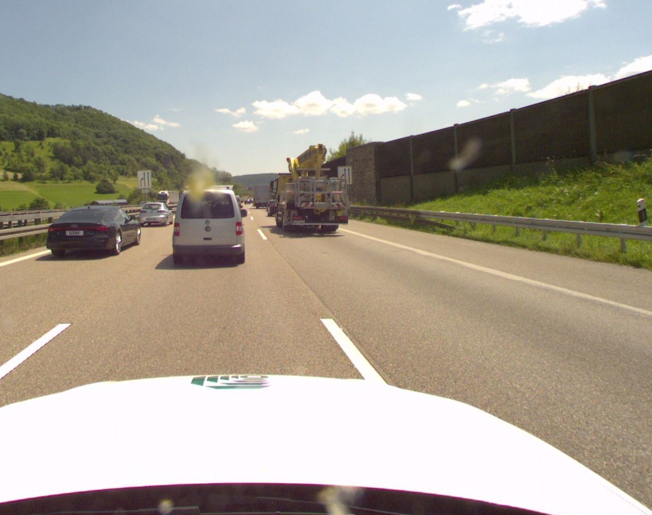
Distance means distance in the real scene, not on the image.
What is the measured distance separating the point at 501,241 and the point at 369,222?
540 inches

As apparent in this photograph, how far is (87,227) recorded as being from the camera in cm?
1121

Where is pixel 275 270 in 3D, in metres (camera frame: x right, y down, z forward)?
(-1.17, 0.26, 10.27)

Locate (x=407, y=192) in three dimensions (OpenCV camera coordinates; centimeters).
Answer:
(562, -486, 3683)

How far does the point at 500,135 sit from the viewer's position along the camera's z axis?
27.6 meters

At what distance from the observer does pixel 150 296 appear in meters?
7.27

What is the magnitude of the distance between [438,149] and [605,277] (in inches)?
961

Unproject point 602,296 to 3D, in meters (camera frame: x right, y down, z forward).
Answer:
(3.87, 0.49, 8.11)

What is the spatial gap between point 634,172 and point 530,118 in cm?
794

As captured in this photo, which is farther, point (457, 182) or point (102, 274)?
point (457, 182)

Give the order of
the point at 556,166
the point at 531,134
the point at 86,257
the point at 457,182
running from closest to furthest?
the point at 86,257, the point at 556,166, the point at 531,134, the point at 457,182

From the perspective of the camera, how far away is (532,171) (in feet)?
82.6

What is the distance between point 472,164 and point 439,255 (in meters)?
18.6

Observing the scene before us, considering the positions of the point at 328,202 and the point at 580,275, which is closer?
the point at 580,275

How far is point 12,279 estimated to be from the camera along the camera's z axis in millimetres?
8529

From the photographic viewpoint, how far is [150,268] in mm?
10275

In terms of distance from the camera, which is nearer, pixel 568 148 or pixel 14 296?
pixel 14 296

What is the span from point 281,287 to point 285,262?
3.26m

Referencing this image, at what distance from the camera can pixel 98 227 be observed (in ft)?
37.4

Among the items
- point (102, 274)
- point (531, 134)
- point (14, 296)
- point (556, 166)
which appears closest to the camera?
point (14, 296)

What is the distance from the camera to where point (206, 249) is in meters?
10.3

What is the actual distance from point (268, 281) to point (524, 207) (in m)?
15.9

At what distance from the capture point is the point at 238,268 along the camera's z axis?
10.5 meters
